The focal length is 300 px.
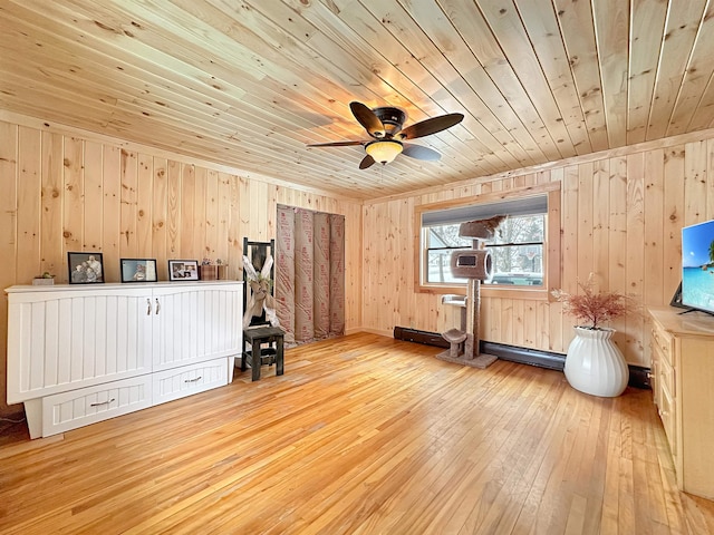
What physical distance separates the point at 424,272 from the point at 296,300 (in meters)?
2.00

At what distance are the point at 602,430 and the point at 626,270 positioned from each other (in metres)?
1.73

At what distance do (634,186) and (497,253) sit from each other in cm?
148

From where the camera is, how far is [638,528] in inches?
52.4

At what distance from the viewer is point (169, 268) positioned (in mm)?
3053

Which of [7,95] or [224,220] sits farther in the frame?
[224,220]

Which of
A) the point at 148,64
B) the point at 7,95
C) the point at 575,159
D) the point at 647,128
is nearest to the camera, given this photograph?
the point at 148,64

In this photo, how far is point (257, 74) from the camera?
1.83 meters

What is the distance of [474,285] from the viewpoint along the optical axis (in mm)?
3689

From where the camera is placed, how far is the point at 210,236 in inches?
137

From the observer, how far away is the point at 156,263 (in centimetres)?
304

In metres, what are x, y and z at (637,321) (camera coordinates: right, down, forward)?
(2.78, 0.54, 2.95)

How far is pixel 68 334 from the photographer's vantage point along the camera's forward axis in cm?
214

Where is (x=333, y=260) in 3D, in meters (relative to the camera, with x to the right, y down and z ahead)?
(-0.39, -0.12, 4.82)

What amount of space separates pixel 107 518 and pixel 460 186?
4.49m

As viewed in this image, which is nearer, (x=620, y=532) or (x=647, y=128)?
(x=620, y=532)

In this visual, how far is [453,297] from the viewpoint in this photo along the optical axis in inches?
157

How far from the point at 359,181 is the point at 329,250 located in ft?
4.04

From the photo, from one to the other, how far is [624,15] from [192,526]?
308 centimetres

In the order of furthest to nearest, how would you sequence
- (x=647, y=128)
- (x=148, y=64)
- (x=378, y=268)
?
(x=378, y=268), (x=647, y=128), (x=148, y=64)

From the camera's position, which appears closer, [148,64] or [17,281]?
[148,64]

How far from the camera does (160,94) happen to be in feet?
6.77

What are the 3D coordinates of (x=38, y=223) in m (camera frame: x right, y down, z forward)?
(-2.62, -0.36, 2.45)
